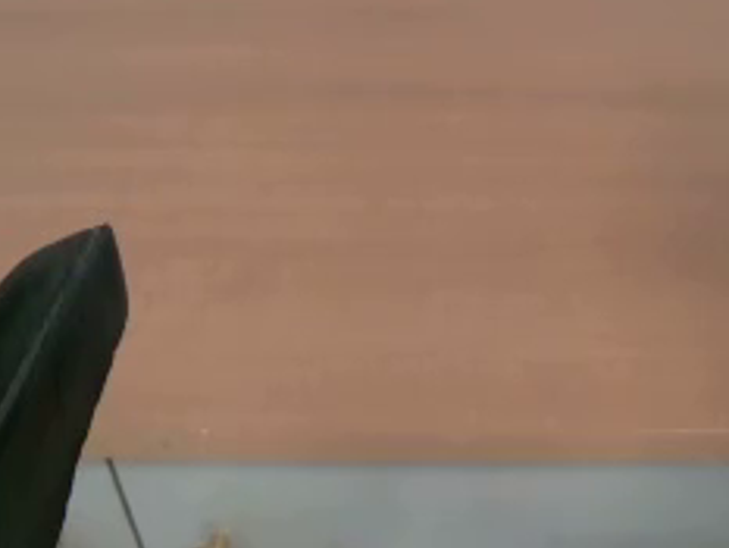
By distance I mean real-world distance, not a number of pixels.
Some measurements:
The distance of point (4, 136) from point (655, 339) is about 14.9 inches.
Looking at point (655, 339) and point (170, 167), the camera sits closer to point (655, 339).
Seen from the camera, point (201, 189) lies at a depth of 21.4 inches.
